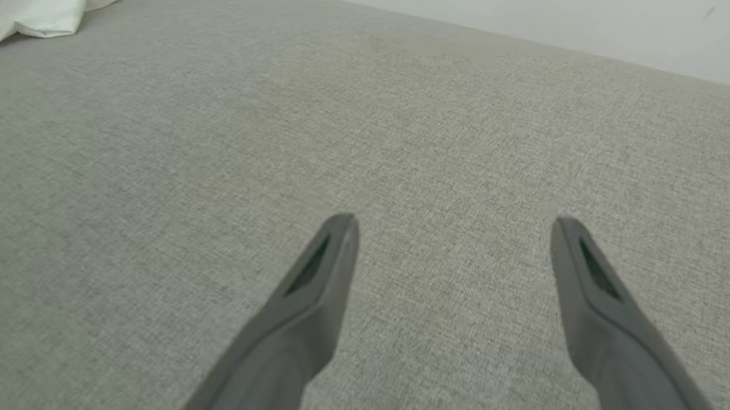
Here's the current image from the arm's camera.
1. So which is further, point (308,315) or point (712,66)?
point (712,66)
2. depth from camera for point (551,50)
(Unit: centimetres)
33.5
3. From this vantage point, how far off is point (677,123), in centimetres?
24.3
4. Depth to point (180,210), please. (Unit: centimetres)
22.5
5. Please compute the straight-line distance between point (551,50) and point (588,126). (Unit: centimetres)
11.8
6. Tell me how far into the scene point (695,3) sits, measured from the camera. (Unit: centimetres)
43.7
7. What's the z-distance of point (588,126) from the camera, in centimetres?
24.4
